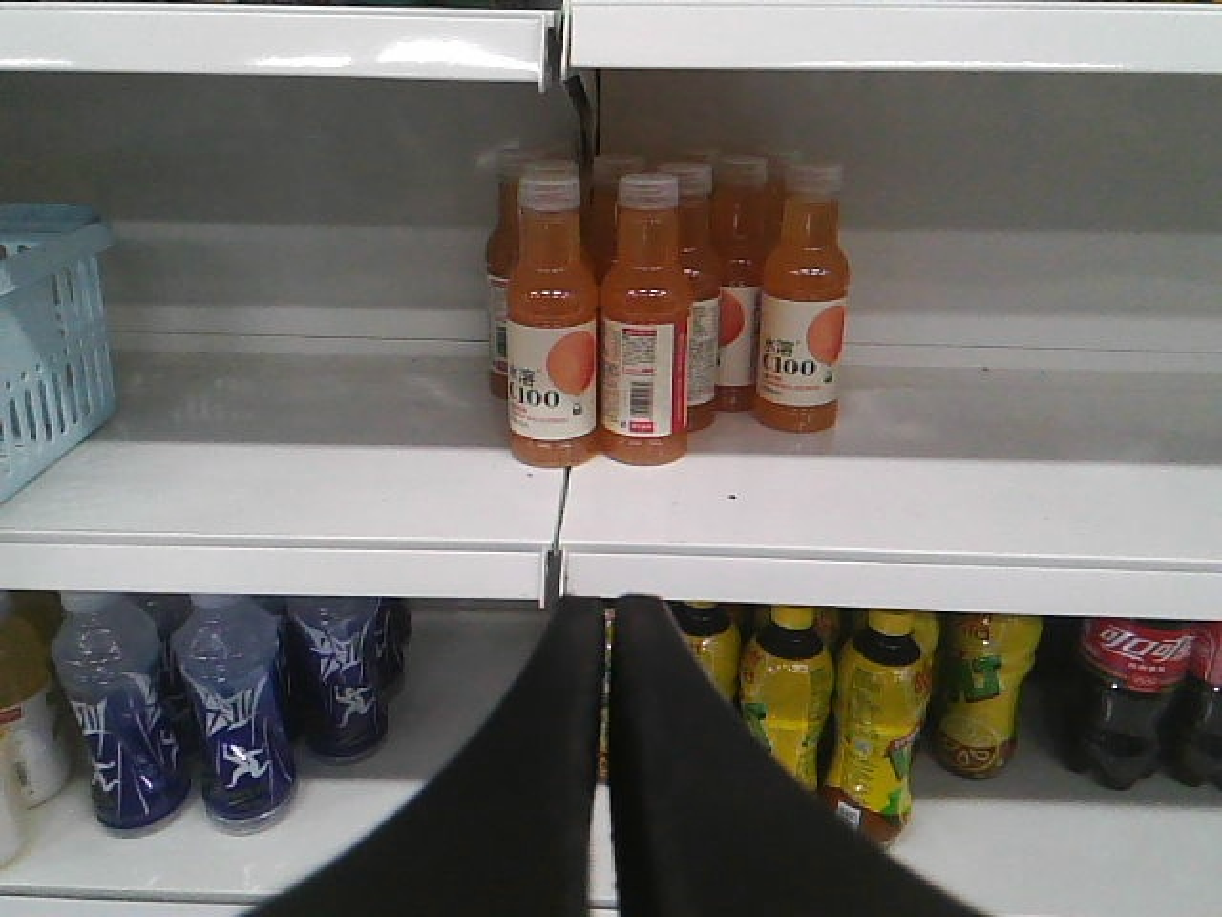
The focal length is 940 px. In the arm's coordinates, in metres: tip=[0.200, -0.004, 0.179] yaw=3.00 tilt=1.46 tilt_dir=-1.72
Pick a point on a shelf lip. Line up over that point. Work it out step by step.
Shelf lip: pixel (384, 42)
Spot straight below the gripper: below the image
Offset right in the image ≈ -0.102 m
Offset up in the image ≈ 0.390 m
Image right, in the arm's axes = (cos(yaw), sin(yaw)) = (cos(3.00), sin(3.00)) = (-0.990, 0.141)
Image up, in the arm's axes = (-sin(yaw), cos(yaw)) = (-0.141, -0.990)
Move = offset right * image right + offset up * image up = -0.102 * (-0.990, 0.141) + 0.390 * (-0.141, -0.990) = (0.046, -0.400) m
Target = tip + move = (0.200, -0.004) + (0.046, -0.400) = (0.246, -0.404) m
Length of the move = sqrt(0.046^2 + (-0.400)^2) = 0.403 m
Lined up before moving (within 0.02 m)? 0.403 >= 0.02, so no
